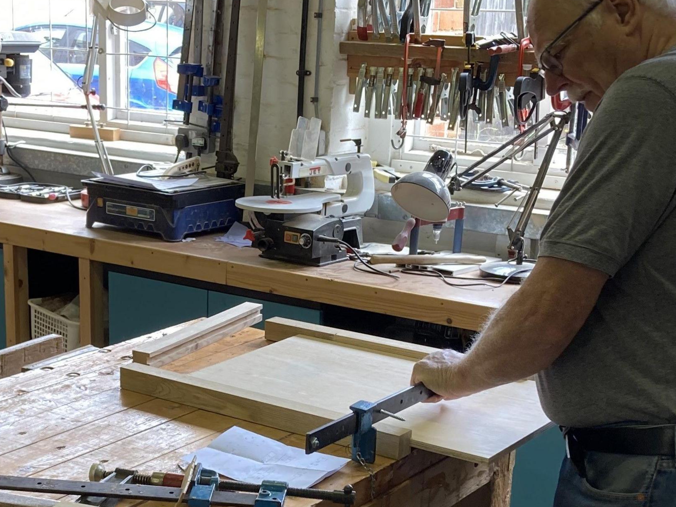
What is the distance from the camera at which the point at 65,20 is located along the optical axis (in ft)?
14.8

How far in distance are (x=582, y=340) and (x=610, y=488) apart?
21 cm

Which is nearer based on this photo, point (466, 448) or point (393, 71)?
point (466, 448)

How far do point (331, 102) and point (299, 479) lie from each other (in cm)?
215

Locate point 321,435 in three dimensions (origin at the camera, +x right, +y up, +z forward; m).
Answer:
(-0.02, -0.25, 1.53)

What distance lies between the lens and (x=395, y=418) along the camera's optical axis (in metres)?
1.64

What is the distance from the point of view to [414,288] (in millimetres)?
2781

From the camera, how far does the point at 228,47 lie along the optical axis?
3595 millimetres

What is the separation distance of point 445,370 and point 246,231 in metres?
1.73

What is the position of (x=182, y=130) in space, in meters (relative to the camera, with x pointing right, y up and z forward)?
(-0.52, 0.41, 3.66)

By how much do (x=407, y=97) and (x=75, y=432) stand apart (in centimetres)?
191

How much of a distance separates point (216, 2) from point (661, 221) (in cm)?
240

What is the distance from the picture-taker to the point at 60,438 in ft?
5.24

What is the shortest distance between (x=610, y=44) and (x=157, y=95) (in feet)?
9.80

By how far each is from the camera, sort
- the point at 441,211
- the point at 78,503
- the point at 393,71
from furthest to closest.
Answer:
the point at 393,71, the point at 441,211, the point at 78,503

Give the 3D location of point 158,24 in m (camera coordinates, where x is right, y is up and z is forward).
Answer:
(-0.69, 0.87, 4.23)

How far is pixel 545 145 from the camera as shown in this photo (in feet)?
11.5

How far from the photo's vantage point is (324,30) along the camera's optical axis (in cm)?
349

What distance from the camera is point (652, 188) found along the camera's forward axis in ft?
4.75

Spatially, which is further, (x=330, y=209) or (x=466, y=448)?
(x=330, y=209)

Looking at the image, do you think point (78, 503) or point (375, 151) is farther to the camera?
point (375, 151)

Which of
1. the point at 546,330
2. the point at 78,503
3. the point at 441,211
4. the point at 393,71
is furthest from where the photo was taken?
the point at 393,71

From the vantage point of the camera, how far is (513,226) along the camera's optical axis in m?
3.12
